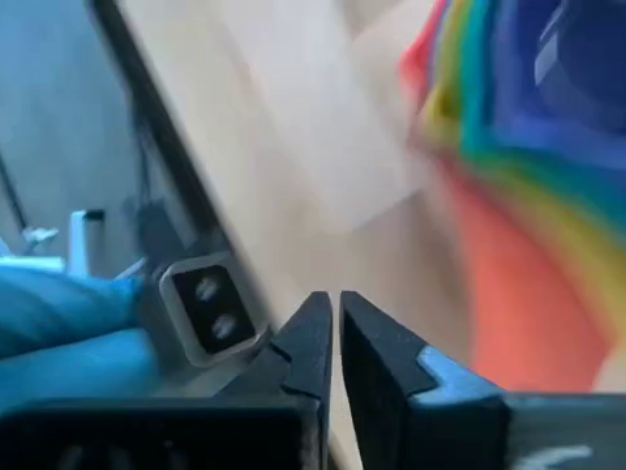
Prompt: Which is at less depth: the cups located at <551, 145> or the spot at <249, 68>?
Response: Closer: the cups located at <551, 145>

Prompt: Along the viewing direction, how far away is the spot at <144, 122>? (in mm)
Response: It's roughly 237 mm from the lens.

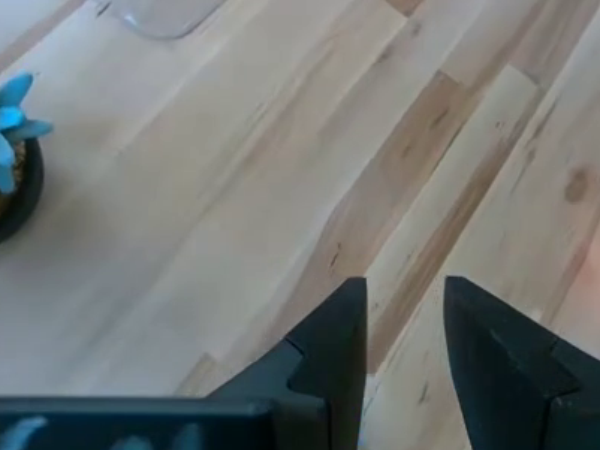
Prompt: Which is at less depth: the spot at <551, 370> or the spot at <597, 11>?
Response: Closer: the spot at <551, 370>

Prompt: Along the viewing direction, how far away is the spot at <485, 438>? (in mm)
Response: It's roughly 78 mm from the lens.

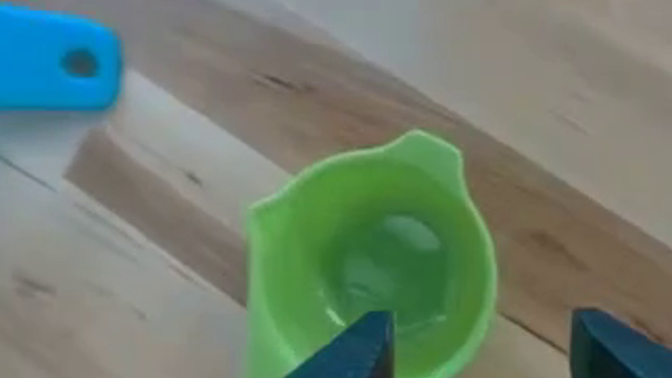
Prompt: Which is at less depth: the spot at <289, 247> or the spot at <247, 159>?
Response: Closer: the spot at <289, 247>

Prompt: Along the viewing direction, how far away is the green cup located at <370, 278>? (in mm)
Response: It's roughly 210 mm from the lens.

